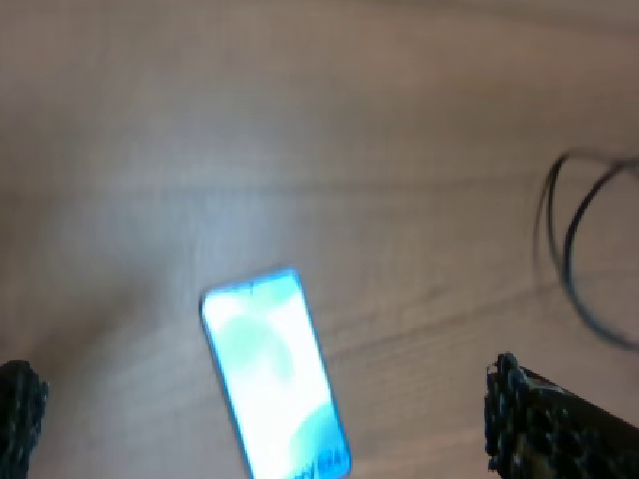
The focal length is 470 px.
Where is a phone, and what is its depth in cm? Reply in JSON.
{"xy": [253, 311], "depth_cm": 33.4}
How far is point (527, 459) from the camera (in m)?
0.08
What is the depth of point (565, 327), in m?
0.44
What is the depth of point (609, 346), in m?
0.46
